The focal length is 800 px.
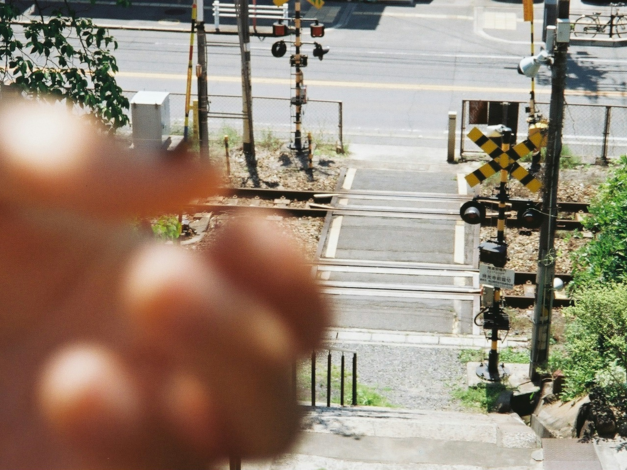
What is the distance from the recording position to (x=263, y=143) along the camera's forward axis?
18.5 meters

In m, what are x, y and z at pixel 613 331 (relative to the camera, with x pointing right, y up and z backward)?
(2.94, -0.95, -7.80)

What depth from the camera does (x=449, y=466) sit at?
6.58 metres

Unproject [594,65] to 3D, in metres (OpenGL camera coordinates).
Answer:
(8.60, 5.19, -24.32)

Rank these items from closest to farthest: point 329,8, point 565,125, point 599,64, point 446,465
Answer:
point 446,465
point 565,125
point 599,64
point 329,8

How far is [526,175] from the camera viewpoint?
9467 millimetres

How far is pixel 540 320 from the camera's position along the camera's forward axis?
32.4ft

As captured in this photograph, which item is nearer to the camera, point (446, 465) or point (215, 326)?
point (215, 326)

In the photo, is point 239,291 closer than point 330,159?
Yes

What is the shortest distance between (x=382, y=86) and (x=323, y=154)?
5350 mm

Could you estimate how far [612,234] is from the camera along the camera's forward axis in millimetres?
11698

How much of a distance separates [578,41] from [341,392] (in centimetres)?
2113

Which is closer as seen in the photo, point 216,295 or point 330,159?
point 216,295

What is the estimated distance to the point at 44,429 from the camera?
95 centimetres

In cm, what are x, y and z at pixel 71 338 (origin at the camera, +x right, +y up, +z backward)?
(-29, -12, -96)

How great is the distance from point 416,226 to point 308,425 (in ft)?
44.8

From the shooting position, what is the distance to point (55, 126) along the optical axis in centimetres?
103

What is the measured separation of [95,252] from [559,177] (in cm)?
1678

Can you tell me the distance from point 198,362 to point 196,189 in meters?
0.23

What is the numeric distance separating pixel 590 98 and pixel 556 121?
43.9 feet

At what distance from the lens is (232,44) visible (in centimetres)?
2554

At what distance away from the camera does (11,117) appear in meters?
1.02

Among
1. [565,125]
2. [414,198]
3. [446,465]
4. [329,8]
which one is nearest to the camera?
[446,465]
